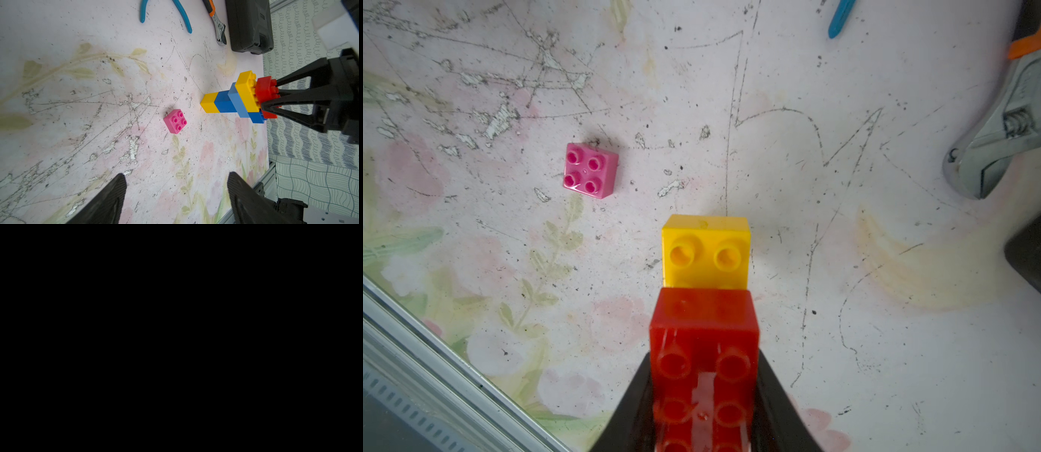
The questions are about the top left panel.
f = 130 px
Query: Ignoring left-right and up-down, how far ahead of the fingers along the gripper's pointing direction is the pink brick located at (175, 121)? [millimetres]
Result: 128 millimeters in the pointing direction.
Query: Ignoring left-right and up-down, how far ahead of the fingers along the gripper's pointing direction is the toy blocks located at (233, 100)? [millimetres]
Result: 157 millimeters in the pointing direction.
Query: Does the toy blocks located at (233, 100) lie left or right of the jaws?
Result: Should be right.
